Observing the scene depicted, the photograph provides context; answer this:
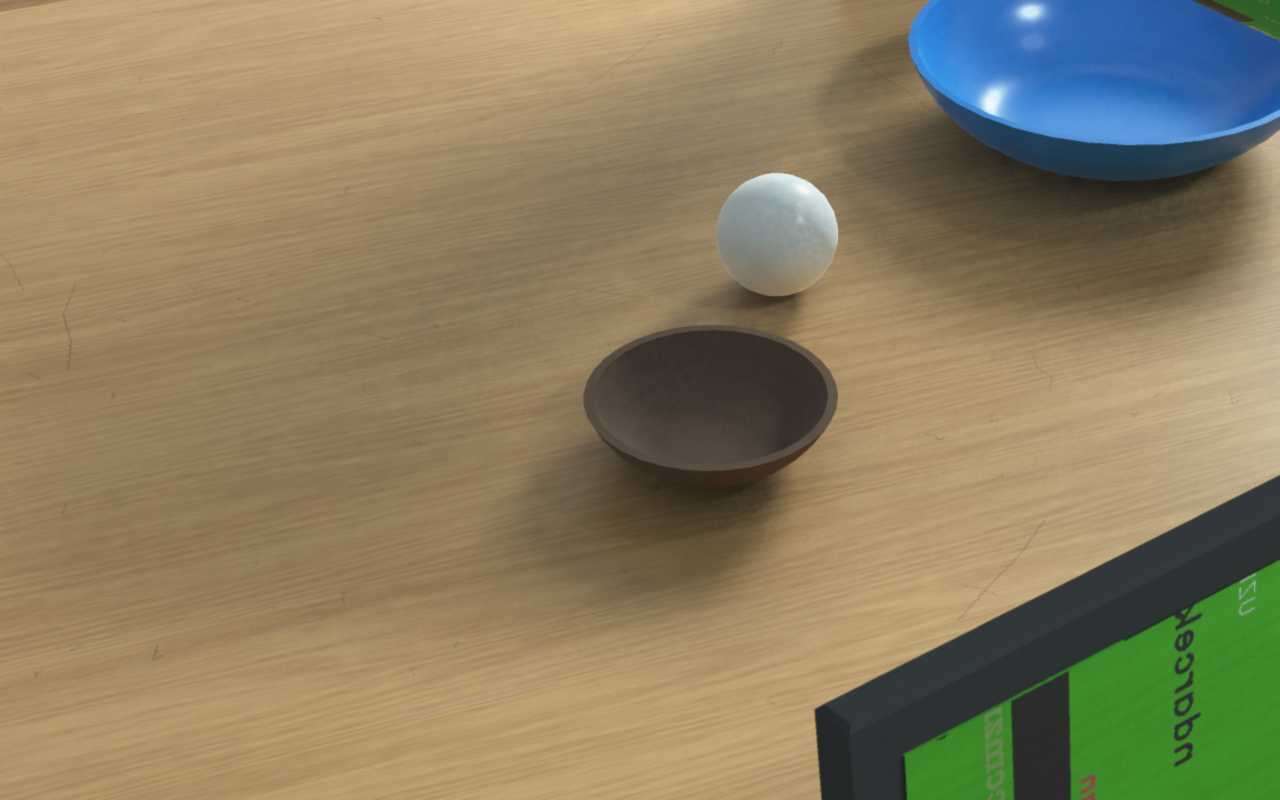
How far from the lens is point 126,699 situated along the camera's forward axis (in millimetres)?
668

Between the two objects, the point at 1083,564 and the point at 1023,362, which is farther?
the point at 1023,362

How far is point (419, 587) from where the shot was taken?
70.3cm

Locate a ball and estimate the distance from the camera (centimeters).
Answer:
[776, 234], 79.5 centimeters

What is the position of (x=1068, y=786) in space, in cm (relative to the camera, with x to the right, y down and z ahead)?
(6.5, 5.8, 37.9)

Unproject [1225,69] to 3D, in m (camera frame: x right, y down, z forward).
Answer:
(0.215, -0.121, 0.918)

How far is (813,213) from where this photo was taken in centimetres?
80.0

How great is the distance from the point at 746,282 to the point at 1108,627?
445 mm

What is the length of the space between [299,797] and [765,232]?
0.839ft

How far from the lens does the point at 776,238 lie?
0.80 meters

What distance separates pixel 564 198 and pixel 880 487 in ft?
0.65

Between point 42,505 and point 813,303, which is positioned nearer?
point 42,505

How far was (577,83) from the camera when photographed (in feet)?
3.11

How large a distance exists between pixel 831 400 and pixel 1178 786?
1.148 feet

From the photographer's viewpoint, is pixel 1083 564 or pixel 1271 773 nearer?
pixel 1271 773

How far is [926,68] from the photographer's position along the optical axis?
0.88 metres

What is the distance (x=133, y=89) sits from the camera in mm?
953

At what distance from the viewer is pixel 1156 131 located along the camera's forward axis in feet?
2.94
